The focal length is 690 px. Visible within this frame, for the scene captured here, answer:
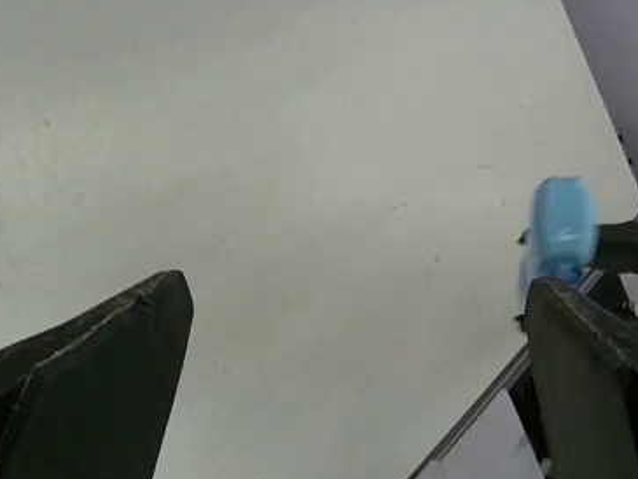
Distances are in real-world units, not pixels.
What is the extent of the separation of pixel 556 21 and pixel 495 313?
0.33m

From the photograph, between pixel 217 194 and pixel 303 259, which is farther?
pixel 303 259

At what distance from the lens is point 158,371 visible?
5.37 inches

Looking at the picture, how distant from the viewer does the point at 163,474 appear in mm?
358

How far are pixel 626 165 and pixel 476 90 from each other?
247 mm

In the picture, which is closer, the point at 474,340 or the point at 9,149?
the point at 9,149

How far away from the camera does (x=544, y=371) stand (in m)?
0.13

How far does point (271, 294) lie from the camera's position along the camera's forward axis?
16.28 inches

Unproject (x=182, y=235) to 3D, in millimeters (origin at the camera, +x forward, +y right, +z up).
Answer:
(385, -74, 3)

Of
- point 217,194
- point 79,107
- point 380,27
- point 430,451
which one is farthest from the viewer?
point 380,27

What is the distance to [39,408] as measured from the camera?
0.09 meters

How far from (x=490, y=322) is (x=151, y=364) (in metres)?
0.43

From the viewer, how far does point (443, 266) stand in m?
0.51

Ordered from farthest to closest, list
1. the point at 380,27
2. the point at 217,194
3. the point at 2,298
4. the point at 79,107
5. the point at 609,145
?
the point at 609,145
the point at 380,27
the point at 217,194
the point at 79,107
the point at 2,298

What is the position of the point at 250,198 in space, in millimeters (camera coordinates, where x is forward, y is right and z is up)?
(415, -40, 25)

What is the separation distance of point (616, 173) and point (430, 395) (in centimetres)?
36.1

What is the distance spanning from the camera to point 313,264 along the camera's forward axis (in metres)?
0.43

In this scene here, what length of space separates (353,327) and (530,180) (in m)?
0.25

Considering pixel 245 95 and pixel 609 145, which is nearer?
pixel 245 95

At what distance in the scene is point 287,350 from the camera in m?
0.41

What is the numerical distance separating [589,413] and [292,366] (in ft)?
1.05

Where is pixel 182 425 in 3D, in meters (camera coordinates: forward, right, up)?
(0.368, -0.070, -0.097)

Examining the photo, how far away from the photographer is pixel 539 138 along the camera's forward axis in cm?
61.2
